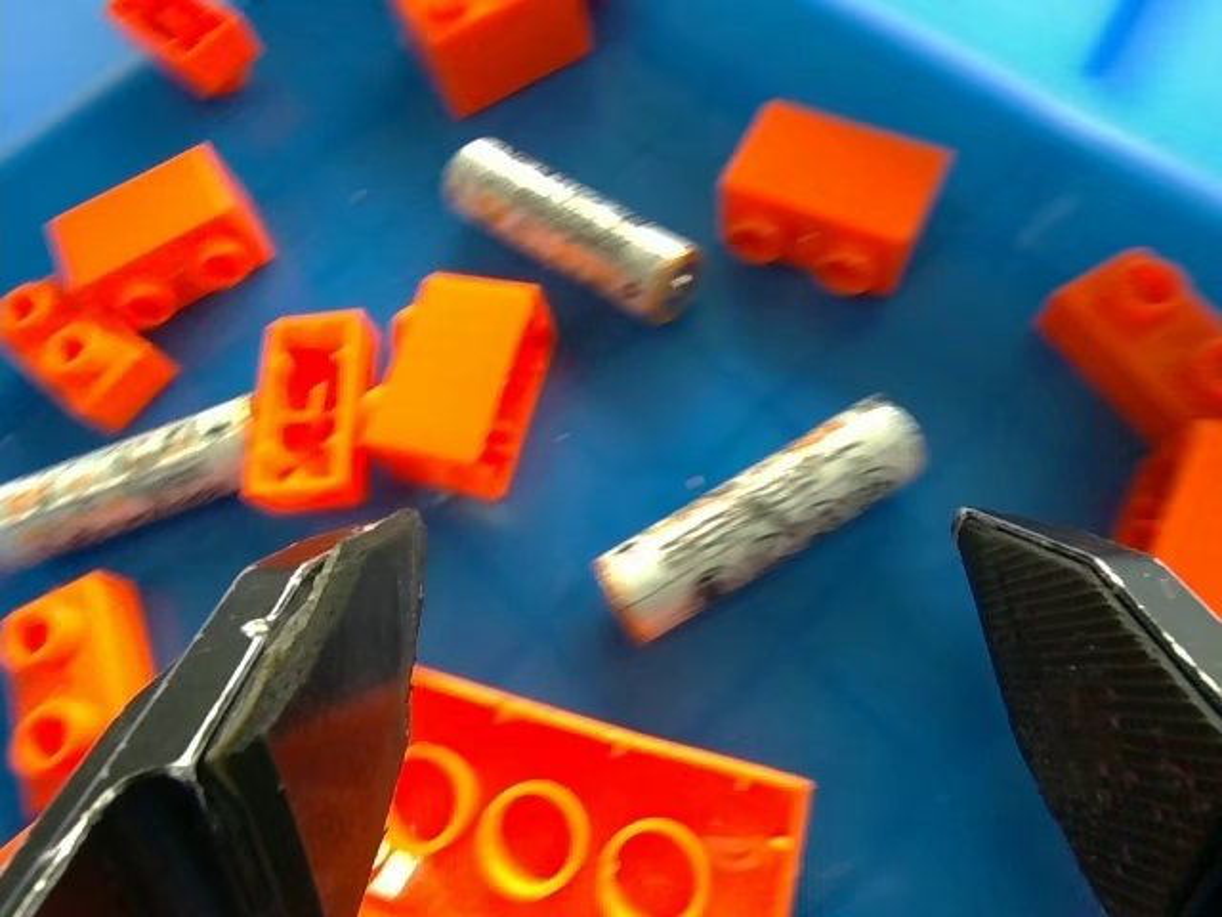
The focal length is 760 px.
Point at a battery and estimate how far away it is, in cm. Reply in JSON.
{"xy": [545, 214], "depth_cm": 13.3}
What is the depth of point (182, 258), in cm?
14.0
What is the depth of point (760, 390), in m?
0.13
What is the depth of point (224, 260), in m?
0.14
